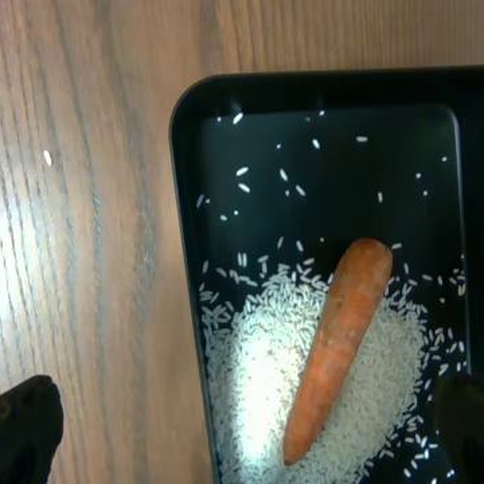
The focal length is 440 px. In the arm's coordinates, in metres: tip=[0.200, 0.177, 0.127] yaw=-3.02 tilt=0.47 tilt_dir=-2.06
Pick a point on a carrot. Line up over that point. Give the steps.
Carrot: pixel (363, 273)
Spot straight below the gripper: (168, 287)
Gap right in the image ≈ 0.095 m
Gap up in the image ≈ 0.010 m
Image right, in the arm's axes = (cos(yaw), sin(yaw)) = (cos(-3.02), sin(-3.02)) = (-0.993, -0.121)
Image up, in the arm's axes = (-sin(yaw), cos(yaw)) = (0.121, -0.993)
Move = gap right × image right + gap up × image up = 0.095 × (-0.993, -0.121) + 0.010 × (0.121, -0.993) = (-0.093, -0.021) m
Goal = tip + move = (0.200, 0.177) + (-0.093, -0.021) = (0.107, 0.156) m
Distance to move = √((-0.093)² + (-0.021)²) = 0.095 m
Lined up before moving (within 0.02 m)? 0.095 ≥ 0.02, so no
